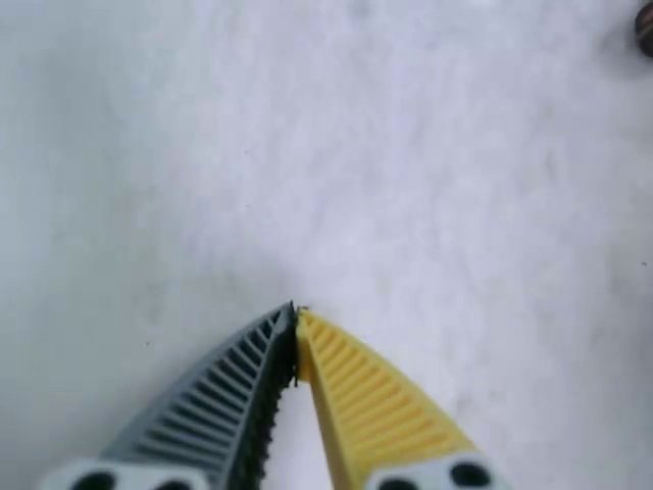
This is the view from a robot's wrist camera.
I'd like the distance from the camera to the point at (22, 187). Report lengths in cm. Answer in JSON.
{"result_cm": 14.1}

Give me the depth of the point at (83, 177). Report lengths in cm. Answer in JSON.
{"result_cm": 14.1}

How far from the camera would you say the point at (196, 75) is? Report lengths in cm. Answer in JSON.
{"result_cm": 14.3}

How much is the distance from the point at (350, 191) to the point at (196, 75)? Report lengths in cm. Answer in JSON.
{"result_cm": 6.0}

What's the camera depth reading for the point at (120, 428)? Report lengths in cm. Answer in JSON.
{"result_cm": 13.4}

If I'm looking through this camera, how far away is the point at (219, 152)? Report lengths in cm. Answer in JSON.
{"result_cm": 14.0}

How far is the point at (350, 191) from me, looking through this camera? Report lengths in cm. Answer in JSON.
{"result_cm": 13.8}

